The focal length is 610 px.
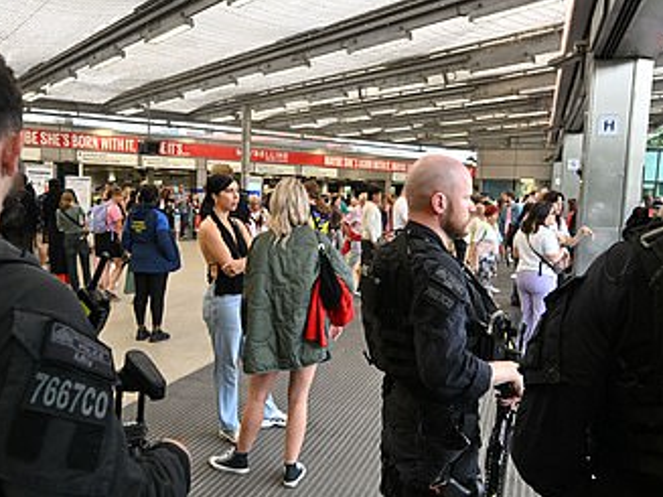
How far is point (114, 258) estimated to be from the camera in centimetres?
800

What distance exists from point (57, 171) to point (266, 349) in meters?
16.8

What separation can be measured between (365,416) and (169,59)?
26.2 ft

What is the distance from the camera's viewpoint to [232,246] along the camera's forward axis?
12.7ft

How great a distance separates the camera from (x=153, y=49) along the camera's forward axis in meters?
9.53

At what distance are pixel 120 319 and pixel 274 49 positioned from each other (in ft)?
15.4

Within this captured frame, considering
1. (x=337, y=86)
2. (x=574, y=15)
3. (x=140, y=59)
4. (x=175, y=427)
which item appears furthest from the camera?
(x=337, y=86)

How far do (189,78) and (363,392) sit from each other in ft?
29.5

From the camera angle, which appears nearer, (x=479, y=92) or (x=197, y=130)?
(x=479, y=92)

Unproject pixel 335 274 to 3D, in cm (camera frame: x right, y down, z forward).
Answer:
(2, 14, 315)

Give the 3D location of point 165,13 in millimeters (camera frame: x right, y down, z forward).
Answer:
(-1987, -2798, 7312)

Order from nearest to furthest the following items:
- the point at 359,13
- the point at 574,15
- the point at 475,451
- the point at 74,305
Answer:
the point at 74,305, the point at 475,451, the point at 574,15, the point at 359,13

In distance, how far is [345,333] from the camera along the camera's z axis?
6.96m

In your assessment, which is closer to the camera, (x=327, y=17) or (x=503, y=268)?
(x=327, y=17)

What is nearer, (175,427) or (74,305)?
(74,305)

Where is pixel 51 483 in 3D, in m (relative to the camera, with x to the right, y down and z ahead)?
(-0.38, 0.32, 0.82)

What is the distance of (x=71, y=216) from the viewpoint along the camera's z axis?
7715 millimetres

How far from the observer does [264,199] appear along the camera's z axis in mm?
15470

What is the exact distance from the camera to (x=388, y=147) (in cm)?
2984

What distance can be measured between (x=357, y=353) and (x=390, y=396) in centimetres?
414

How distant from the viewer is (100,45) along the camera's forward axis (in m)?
9.20

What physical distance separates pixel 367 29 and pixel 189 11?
2238mm

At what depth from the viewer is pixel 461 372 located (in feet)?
5.75
